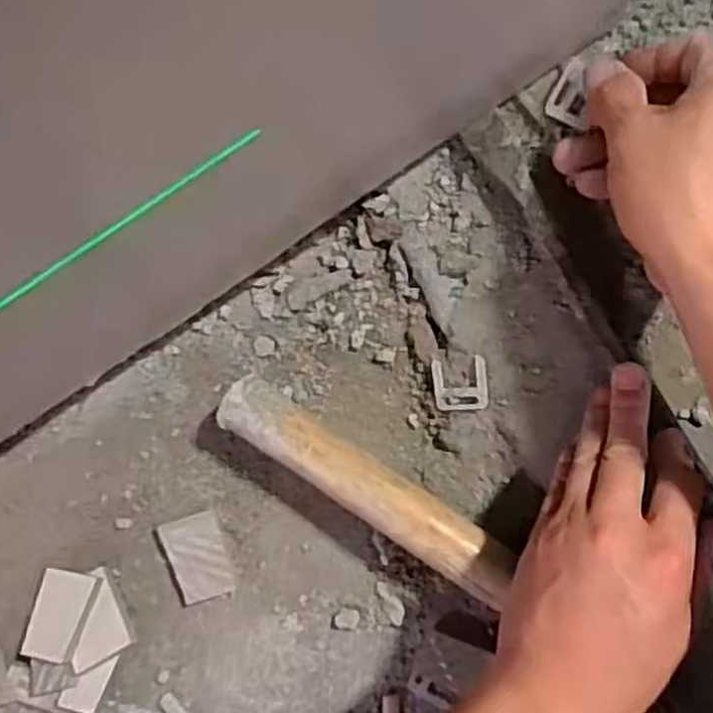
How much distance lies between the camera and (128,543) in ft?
1.56

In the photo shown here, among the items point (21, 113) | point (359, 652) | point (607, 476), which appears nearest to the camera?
point (607, 476)

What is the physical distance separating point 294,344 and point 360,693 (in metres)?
0.21

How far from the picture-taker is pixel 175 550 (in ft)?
1.53

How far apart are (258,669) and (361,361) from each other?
0.634ft

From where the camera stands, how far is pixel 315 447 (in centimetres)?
41.2

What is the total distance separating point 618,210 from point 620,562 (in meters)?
0.15

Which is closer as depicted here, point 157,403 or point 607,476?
point 607,476

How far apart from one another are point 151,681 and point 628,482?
1.014 feet

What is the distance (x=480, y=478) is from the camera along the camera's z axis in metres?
0.43

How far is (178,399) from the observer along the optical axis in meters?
0.47

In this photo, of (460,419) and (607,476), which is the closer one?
(607,476)

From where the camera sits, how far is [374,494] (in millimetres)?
405

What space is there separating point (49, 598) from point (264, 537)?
0.12 m

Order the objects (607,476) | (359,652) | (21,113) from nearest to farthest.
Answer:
(607,476), (359,652), (21,113)

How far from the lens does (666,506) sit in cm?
31.7

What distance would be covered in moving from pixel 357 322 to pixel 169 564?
0.18 m

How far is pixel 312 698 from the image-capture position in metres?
0.46

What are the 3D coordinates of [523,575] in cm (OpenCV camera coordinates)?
(7.7, 9.9, 33.9)

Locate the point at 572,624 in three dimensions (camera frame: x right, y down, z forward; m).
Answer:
(0.090, 0.111, 0.307)

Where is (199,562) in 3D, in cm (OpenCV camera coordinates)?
(-8.8, 12.1, 46.1)

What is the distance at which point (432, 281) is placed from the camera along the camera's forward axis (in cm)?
42.6

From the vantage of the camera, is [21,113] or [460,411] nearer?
[460,411]
